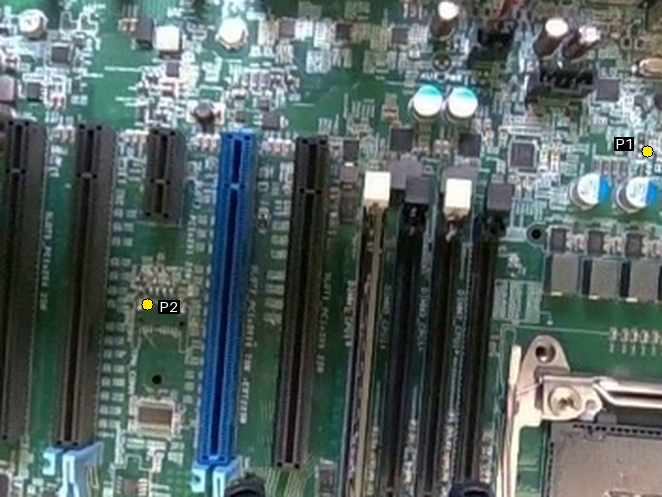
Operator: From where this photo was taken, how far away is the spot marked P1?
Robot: 20.8 centimeters
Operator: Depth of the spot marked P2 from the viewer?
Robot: 20.9 centimeters
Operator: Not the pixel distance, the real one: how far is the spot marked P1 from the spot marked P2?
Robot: 14.5 centimeters
